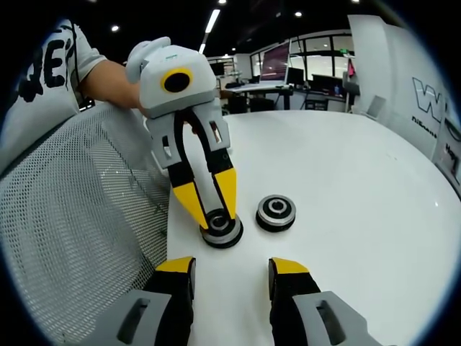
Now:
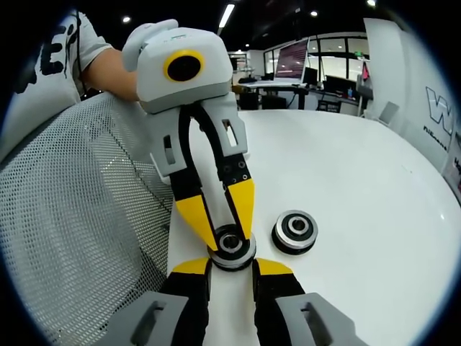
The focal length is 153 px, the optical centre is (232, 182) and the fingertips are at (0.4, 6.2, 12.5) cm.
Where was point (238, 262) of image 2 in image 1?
[225, 238]
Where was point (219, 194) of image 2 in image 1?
[209, 184]
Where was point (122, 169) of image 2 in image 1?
[120, 173]
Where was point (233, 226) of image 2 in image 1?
[221, 211]
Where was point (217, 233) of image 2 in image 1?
[207, 215]
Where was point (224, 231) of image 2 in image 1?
[213, 214]
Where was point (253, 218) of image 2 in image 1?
[237, 201]
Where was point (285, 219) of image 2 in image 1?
[266, 202]
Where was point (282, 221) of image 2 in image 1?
[263, 203]
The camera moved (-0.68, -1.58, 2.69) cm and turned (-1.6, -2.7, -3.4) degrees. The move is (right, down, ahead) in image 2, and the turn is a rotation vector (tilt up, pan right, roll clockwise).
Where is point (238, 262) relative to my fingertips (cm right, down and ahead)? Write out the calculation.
In image 1: (225, 238)
Lens distortion: too large to triangulate
Estimated depth ≈ 11.0 cm
Right of the camera ≈ 0.4 cm
Down from the camera ≈ 6.3 cm
Offset = (right, down, depth) - fingertips = (0.4, 6.3, 11.0) - (0.4, 6.2, 12.5) = (0.0, 0.1, -1.5) cm
Between the fingers? yes
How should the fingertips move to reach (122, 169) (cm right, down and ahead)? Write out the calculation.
In image 1: (120, 173)
Lens distortion: too large to triangulate
Estimated depth ≈ 16.0 cm
Right of the camera ≈ -14.2 cm
Down from the camera ≈ -1.7 cm
Offset = (right, down, depth) - fingertips = (-14.2, -1.7, 16.0) - (0.4, 6.2, 12.5) = (-14.6, -7.9, 3.5) cm
Between the fingers? no
